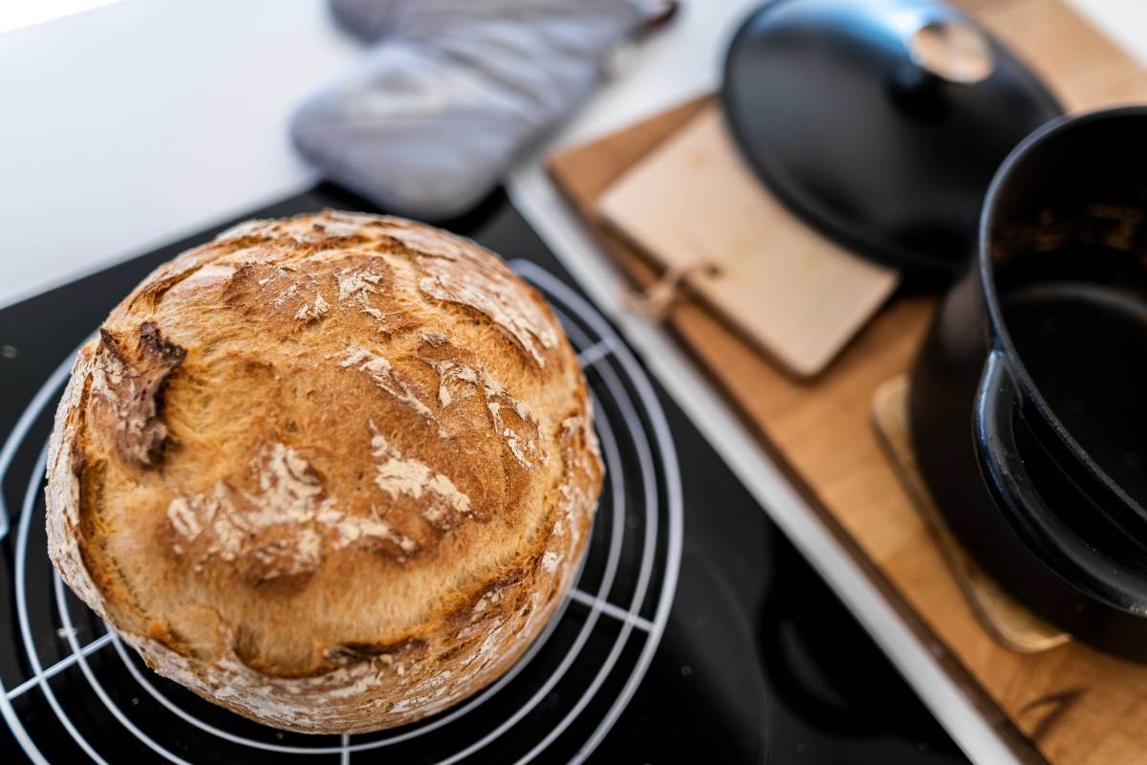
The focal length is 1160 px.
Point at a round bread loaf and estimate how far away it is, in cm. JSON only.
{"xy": [327, 468], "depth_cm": 44.5}
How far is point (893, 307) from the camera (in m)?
0.662
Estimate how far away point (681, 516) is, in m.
0.597
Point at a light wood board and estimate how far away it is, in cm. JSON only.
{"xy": [745, 249], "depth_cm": 65.5}
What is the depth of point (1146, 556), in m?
0.454
